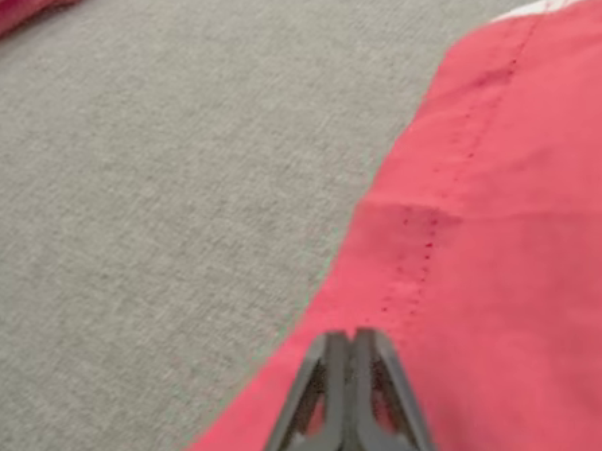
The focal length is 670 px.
Estimate the distance between the camera and the point at (61, 419). Report lengths in millimeters. Roughly is fine. 144
Is the distance from the camera to the point at (45, 171) smaller than the distance from the camera to the point at (437, 123)? Nope.
From where this photo was taken, how far away is the point at (373, 82)? Report lengths in millimeters. Roughly is fine. 205
Tell me how far into the scene the point at (326, 253) sits, measured from the camera. Report lengths in millimeters. Roughly is fine. 158
What's the distance to the point at (216, 100) from the camera position? Report lengths in millimeters. Roughly is fine. 215
Estimate depth: the point at (84, 183). Report lengths in millimeters. Roughly is fine. 198
